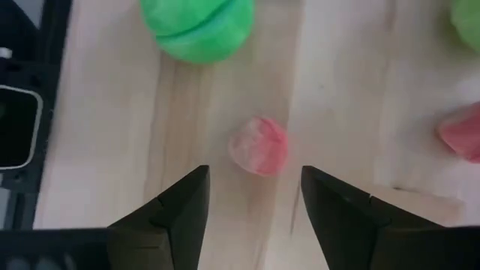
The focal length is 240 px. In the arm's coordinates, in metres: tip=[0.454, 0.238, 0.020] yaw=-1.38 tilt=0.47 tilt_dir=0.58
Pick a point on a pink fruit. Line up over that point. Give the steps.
Pink fruit: at (257, 145)
Spot straight below the gripper: (266, 174)
Offset right in the picture ~ -0.004 m
Offset up in the picture ~ 0.015 m
Picture right, in the arm's axes = (cos(yaw), sin(yaw)) = (cos(-1.38), sin(-1.38)) = (0.190, -0.982)
Picture up, in the arm's axes = (-sin(yaw), cos(yaw)) = (0.982, 0.190)
Move = offset right * picture right + offset up * picture up = -0.004 * (0.190, -0.982) + 0.015 * (0.982, 0.190) = (0.014, 0.007) m
Target = tip + move = (0.454, 0.238) + (0.014, 0.007) = (0.468, 0.245) m
Length of the move = sqrt(0.014**2 + 0.007**2) = 0.016 m
Lined up to begin with (within 0.02 m)? 0.016 < 0.02, so yes
